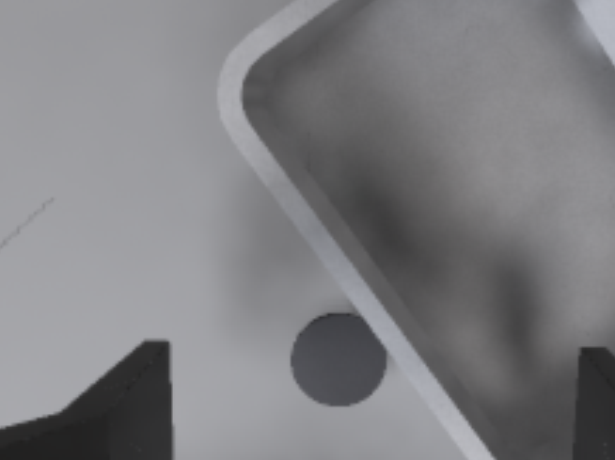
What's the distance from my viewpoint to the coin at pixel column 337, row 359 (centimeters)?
14.7 cm or so.
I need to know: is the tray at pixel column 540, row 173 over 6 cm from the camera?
Yes.
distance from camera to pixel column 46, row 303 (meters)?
Somewhere near 0.151 m.
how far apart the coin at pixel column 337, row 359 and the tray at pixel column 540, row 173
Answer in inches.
About 2.2 in, straight-line.
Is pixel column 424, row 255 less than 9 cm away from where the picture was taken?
No.
